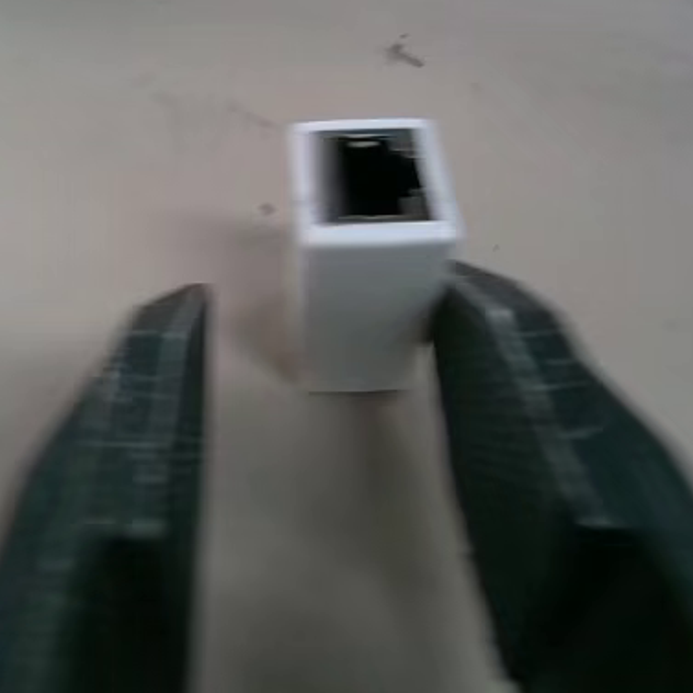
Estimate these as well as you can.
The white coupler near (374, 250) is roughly 19 mm across.
